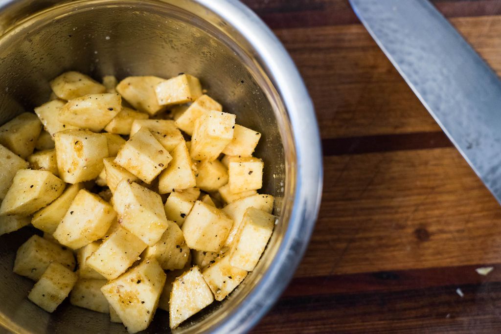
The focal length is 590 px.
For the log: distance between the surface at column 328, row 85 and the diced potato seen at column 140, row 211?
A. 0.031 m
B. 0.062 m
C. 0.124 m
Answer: C
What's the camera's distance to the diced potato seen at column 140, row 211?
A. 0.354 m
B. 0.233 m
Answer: B
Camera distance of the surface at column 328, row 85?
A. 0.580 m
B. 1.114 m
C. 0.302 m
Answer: C
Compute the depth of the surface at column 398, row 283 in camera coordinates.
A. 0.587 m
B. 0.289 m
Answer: B
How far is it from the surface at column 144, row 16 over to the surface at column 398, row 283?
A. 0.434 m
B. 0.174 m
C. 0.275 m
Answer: B
